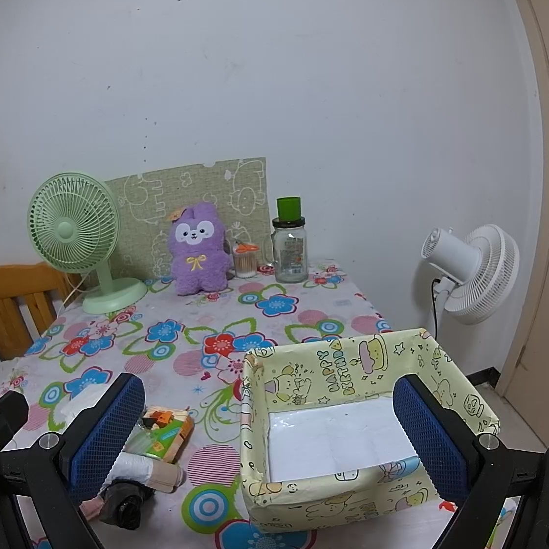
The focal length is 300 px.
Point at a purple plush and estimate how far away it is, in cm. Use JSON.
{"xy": [195, 241], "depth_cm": 65.0}
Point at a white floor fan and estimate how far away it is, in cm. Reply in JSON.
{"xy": [478, 267], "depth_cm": 63.8}
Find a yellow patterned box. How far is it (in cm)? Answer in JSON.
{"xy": [350, 369], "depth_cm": 29.8}
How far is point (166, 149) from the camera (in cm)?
65.6
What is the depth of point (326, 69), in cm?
60.7
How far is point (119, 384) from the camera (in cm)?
9.4
